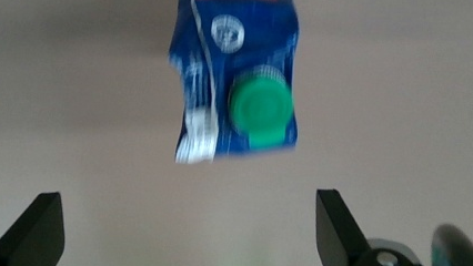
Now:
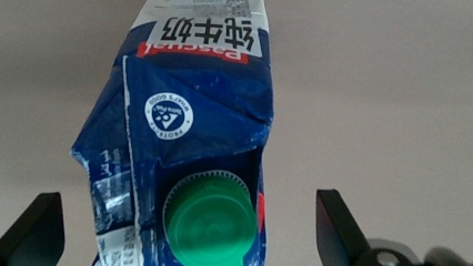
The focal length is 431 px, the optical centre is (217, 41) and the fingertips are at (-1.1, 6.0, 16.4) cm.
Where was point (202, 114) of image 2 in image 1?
[250, 30]
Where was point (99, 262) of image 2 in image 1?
[186, 134]
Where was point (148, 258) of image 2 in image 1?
[220, 131]
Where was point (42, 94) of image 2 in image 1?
[95, 51]
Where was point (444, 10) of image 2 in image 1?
out of view
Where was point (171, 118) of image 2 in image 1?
[229, 34]
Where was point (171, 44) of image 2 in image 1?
out of view
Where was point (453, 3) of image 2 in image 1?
out of view
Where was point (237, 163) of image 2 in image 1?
[277, 62]
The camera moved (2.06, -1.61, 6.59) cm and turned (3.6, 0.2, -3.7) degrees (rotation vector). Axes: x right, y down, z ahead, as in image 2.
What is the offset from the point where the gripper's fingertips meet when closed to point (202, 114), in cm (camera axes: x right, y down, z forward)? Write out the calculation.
Match in image 1: (250, 30)
Lens distortion: small
Without the rotation = (250, 30) rotated by (-3.6, -0.2, 3.7) degrees = (248, 59)
Disparity in y = 59 − 114 = -55 px
Pixels from centre = 59 − 41 = 18 px
Depth = (focal length × move down − pixels from centre × move ahead) / disparity = (431 × (-1.61) − 18 × 6.59) / (-55) = (-693.91 − 118.62) / (-55) = -812.53 / (-55) = 14.8 cm
Right of the camera = (x − centre x) × depth / focal length = (202 − 217) × 14.8 / 431 = -0.5 cm
Down from the camera = (y − centre y) × depth / focal length = (114 − 41) × 14.8 / 431 = 2.5 cm
From the fingertips = (right, down, depth) − fingertips = (-0.5, 2.5, 14.8) − (-1.1, 6.0, 16.4) = (0.6, -3.5, -1.6) cm
Between the fingers? no
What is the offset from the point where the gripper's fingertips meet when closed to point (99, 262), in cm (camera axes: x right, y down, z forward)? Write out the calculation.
Match in image 1: (186, 134)
Lens distortion: small
Without the rotation = (186, 134) rotated by (-3.6, -0.2, 3.7) degrees = (177, 160)
Disparity in y = 160 − 262 = -102 px
Pixels from centre = 160 − 41 = 119 px
Depth = (focal length × move down − pixels from centre × move ahead) / disparity = (431 × (-1.61) − 119 × 6.59) / (-102) = (-693.91 − 784.21) / (-102) = -1478.12 / (-102) = 14.5 cm
Right of the camera = (x − centre x) × depth / focal length = (99 − 217) × 14.5 / 431 = -4.0 cm
Down from the camera = (y − centre y) × depth / focal length = (262 − 41) × 14.5 / 431 = 7.4 cm
From the fingertips = (right, down, depth) − fingertips = (-4.0, 7.4, 14.5) − (-1.1, 6.0, 16.4) = (-2.9, 1.4, -1.9) cm
Between the fingers? maybe
